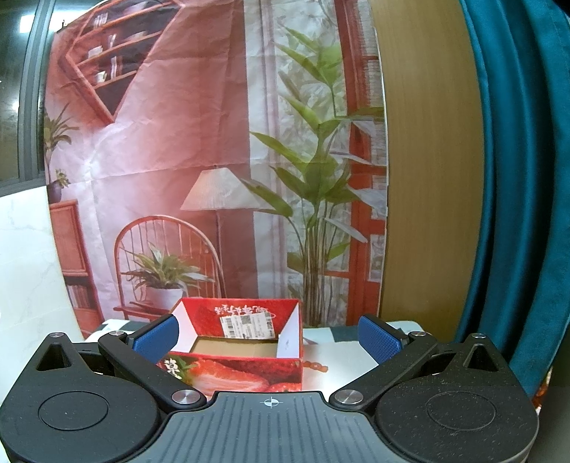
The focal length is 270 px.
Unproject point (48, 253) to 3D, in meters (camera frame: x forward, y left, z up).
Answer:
(0.950, 1.101, -0.082)

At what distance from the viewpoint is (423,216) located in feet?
2.397

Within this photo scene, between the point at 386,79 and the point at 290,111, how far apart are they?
0.305 metres

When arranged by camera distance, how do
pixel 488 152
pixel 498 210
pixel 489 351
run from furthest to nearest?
pixel 488 152 → pixel 498 210 → pixel 489 351

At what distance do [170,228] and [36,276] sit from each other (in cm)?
81.5

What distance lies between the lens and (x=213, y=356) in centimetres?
44.0

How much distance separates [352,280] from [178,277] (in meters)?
0.567

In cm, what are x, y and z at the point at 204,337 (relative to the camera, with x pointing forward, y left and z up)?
(68.6, 21.4, -28.4)

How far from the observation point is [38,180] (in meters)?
0.972

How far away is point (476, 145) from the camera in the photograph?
62.4 cm

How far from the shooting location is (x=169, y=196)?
2.666ft

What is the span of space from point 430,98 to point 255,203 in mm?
599

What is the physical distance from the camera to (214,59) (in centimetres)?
71.0

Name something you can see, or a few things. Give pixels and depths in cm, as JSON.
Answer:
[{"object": "wooden panel", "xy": [429, 177], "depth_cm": 69.7}, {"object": "box", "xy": [240, 347], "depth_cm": 65.3}]

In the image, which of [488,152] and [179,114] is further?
[179,114]

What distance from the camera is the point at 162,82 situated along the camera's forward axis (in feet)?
2.397

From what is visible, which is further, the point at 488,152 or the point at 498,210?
the point at 488,152

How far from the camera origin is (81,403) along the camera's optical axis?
40mm
